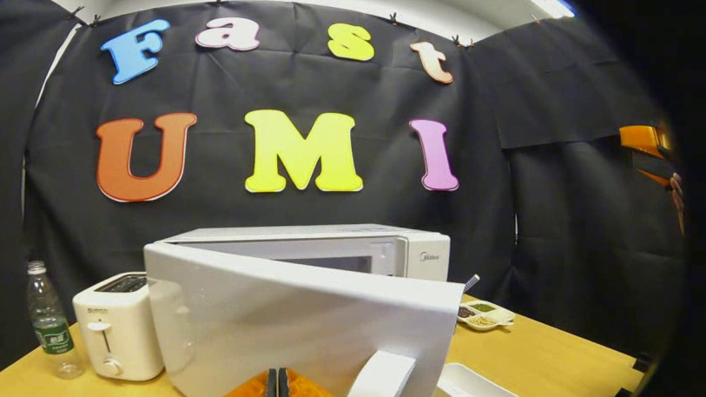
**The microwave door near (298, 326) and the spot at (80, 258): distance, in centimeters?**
~79.7 centimeters.

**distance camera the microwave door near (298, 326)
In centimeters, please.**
~13.8 centimeters.

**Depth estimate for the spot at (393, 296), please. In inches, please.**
~4.8 inches.

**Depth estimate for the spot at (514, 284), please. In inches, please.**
~38.8 inches.

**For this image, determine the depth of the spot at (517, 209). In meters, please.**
~1.038 meters.

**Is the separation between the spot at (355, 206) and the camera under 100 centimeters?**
Yes.

